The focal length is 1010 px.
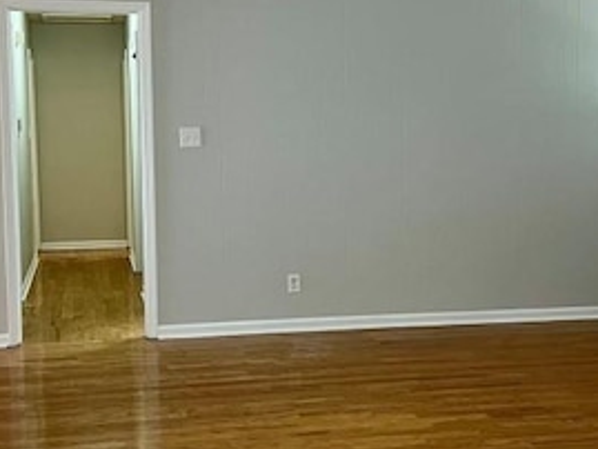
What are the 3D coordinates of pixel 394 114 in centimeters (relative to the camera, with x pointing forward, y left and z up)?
(631, -60, 69)

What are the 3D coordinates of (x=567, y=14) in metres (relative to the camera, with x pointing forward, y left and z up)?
(6.46, -1.74, 1.36)

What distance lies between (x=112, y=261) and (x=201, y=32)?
13.4 ft

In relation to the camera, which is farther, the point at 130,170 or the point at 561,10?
the point at 130,170

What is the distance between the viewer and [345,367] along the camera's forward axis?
5406 millimetres

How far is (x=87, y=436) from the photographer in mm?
4297

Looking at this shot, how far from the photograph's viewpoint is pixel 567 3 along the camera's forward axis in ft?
21.2

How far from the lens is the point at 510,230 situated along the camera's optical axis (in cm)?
653

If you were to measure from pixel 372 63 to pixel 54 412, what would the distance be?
9.52ft

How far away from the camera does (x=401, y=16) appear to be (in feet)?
20.5

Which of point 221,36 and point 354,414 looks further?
point 221,36

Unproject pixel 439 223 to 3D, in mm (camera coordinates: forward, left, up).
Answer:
(6442, -900, 7)

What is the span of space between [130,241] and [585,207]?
4.79 m

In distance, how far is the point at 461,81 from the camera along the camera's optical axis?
20.9 feet

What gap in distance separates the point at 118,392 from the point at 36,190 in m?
5.46

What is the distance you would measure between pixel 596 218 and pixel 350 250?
1.69 meters

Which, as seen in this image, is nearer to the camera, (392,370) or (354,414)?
(354,414)

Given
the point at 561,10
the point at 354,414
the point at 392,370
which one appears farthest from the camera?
the point at 561,10

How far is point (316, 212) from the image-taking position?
247 inches

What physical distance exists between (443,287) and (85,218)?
16.8ft

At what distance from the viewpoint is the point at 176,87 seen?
19.7ft

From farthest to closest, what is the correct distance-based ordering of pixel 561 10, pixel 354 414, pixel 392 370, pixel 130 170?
pixel 130 170 → pixel 561 10 → pixel 392 370 → pixel 354 414

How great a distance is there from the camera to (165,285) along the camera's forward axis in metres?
6.14
